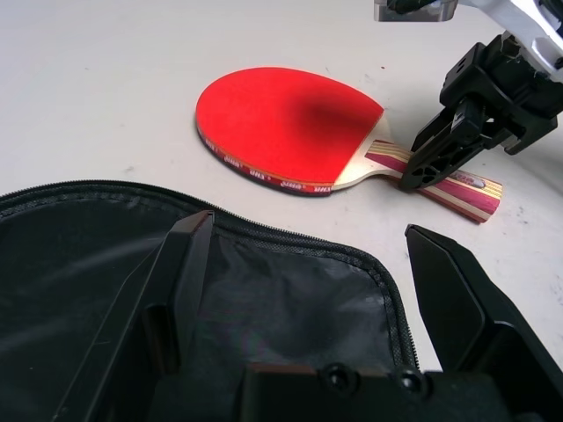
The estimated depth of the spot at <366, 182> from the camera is 28.0 centimeters.
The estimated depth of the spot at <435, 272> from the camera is 10.5 centimeters.
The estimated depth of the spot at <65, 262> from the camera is 19.6 centimeters.
